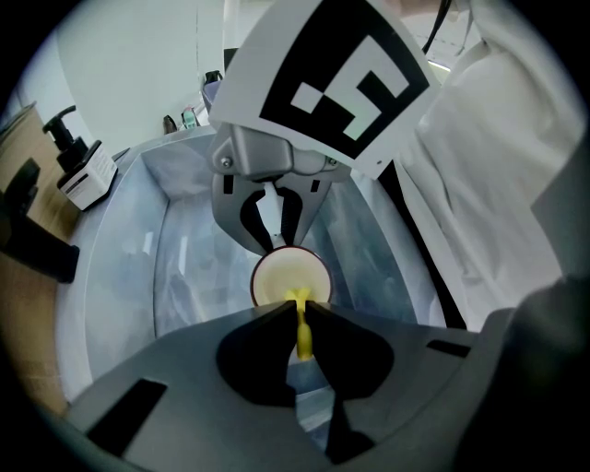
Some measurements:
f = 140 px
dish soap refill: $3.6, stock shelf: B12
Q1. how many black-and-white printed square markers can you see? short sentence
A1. There is one black-and-white marker.

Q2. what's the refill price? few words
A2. $3.6

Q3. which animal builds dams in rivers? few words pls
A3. The beaver

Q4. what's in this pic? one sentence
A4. A gripper holds a thin yellow object at a round pale dish with a dark rim, above a grey marbled basin, while a second gripper reaches in from the far side.

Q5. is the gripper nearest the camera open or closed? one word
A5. Closed

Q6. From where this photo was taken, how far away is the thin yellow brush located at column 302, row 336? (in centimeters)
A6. 6.5 centimetres

